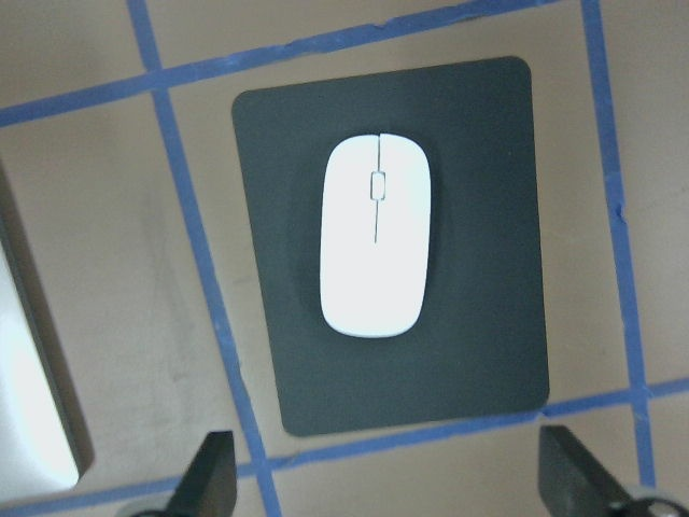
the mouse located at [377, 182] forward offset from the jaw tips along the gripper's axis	0.117 m.
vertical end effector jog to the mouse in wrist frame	Up: 0.086 m.
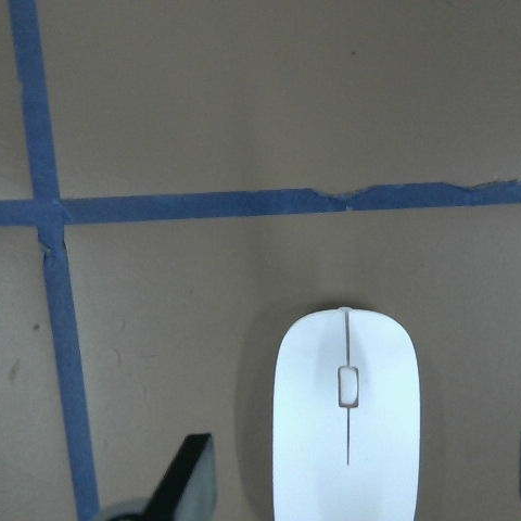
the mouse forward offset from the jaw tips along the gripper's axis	0.034 m.
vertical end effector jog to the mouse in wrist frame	Up: 0.002 m.
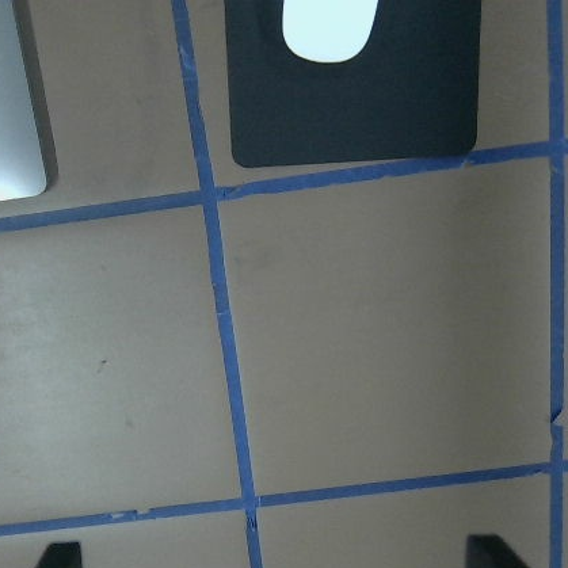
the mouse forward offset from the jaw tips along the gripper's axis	0.265 m.
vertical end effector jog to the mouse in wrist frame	Up: 0.217 m.
